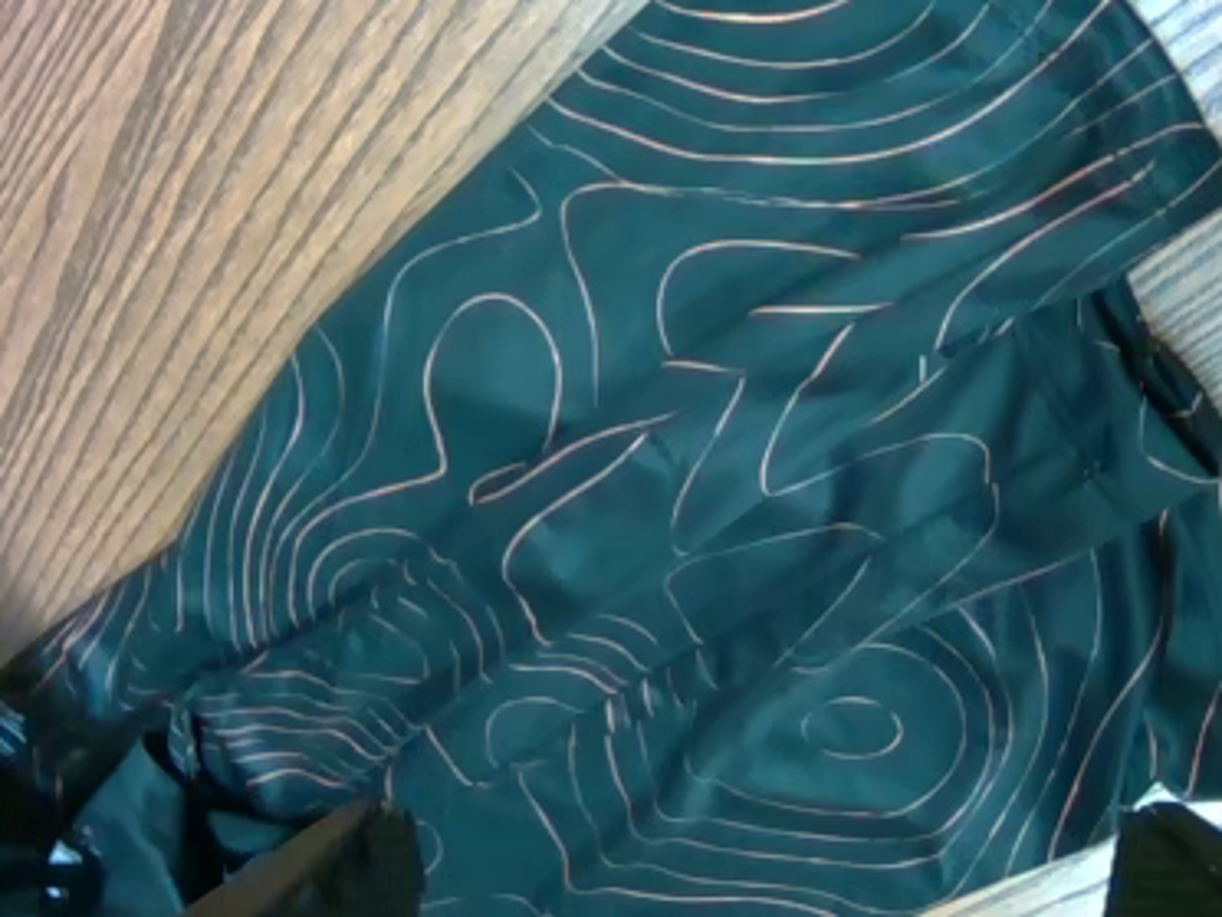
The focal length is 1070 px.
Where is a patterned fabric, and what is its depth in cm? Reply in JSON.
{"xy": [724, 557], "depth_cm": 28.9}
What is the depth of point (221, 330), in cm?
33.1
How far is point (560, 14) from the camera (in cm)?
25.8
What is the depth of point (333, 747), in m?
0.378
